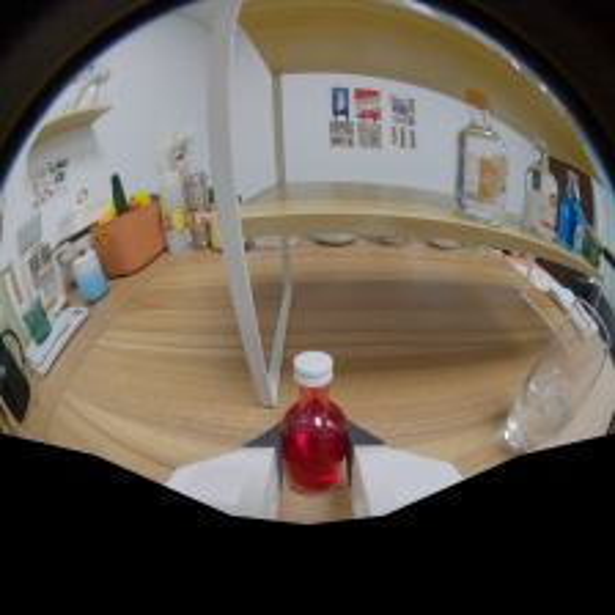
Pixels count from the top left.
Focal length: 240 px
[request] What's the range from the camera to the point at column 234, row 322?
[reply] 0.300m
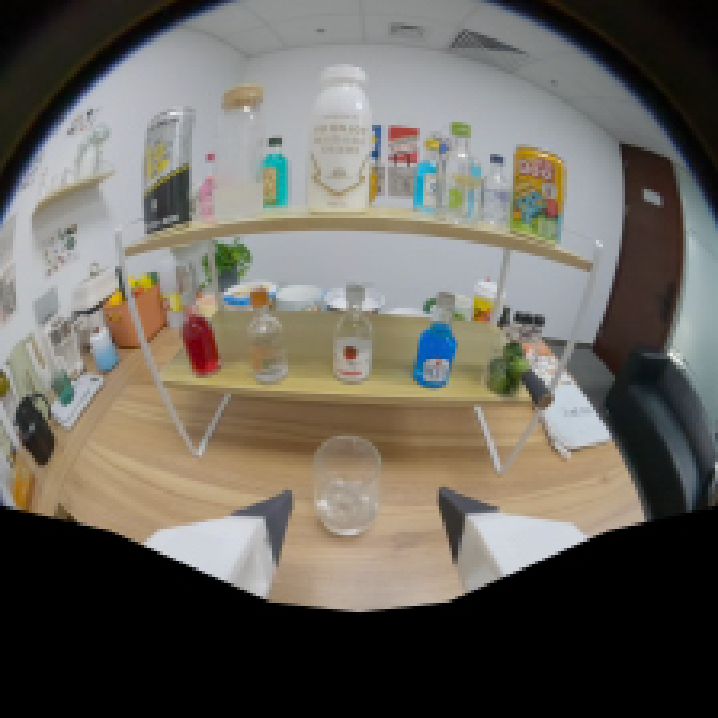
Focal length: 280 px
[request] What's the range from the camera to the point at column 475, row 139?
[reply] 1.384m
